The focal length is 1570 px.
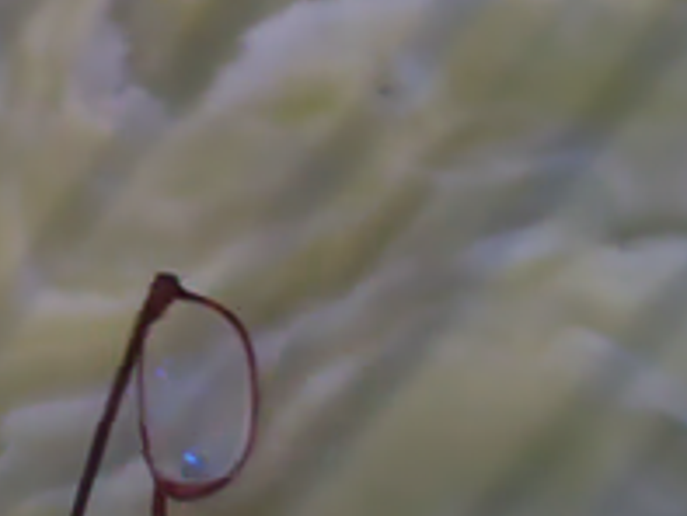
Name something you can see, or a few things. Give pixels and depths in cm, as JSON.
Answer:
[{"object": "leg", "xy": [88, 475], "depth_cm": 36.9}]

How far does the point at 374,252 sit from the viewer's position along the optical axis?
0.363m

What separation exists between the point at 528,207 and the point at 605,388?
46 millimetres

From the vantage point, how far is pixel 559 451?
376mm

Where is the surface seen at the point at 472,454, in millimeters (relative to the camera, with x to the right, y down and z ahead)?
(29, 46, 375)

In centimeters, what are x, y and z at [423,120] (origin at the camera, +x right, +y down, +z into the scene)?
(1.7, -3.1, 35.8)

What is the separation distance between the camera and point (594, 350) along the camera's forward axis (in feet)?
1.217

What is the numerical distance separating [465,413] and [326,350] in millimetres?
35

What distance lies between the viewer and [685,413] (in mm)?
375

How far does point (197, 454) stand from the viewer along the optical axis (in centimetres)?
37.1

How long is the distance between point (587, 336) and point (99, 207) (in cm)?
11.4

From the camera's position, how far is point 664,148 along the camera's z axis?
0.362m

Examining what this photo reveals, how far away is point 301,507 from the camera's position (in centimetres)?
37.5

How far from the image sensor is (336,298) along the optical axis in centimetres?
36.5

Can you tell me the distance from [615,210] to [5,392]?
145mm
